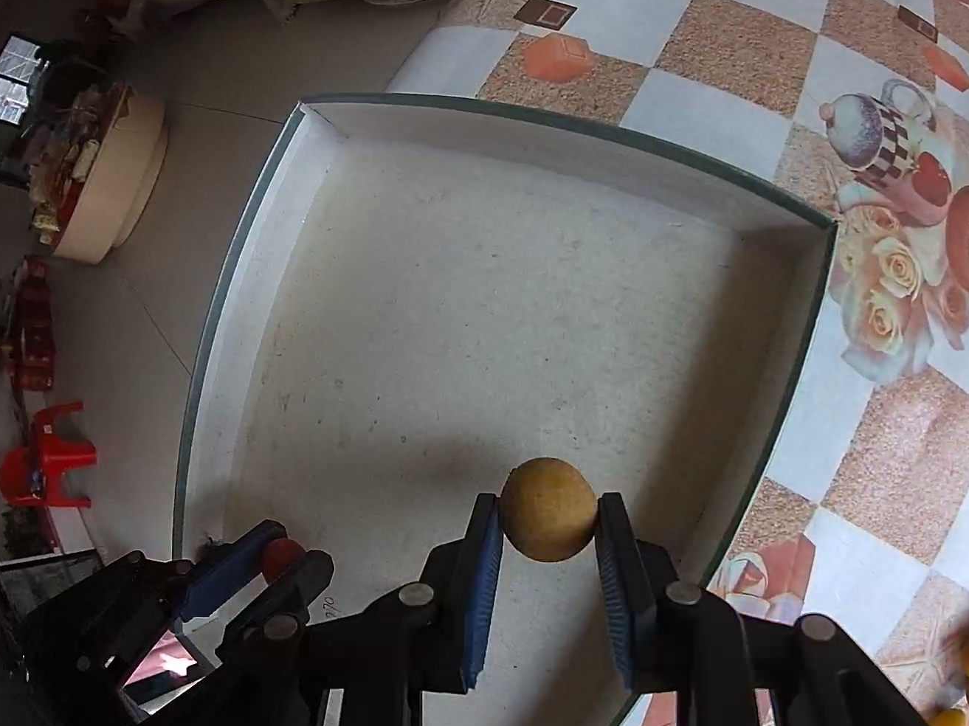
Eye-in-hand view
Query: quick check: the tan round fruit or the checked tablecloth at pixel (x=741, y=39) closer to cam?
Result: Closer: the tan round fruit
Query: Can you tell whether the tan round fruit is broader than 1 centimeter? Return a boolean.
Result: True
